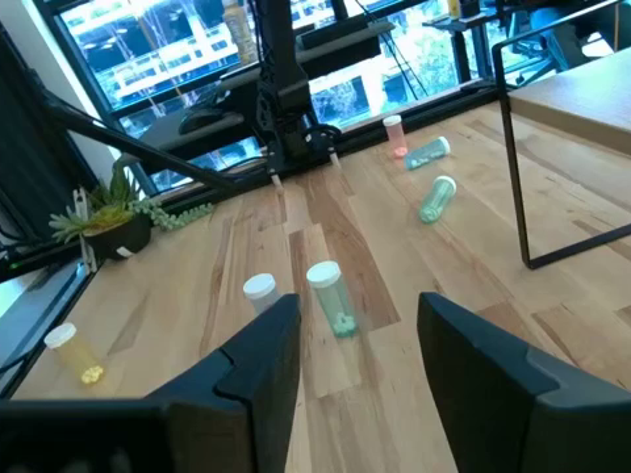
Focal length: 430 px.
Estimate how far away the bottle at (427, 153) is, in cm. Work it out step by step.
Actual size ≈ 6.8 cm
Opposite edges: (405, 165), (448, 143)
Apparent size = √((448 - 405)² + (165 - 143)²) = 48 px
Depth = focal length × actual size / apparent size = 430 × 6.8 / 48 = 60.9 cm
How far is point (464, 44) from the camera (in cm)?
259.3
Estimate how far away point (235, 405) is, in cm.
5.6
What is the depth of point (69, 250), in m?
0.738
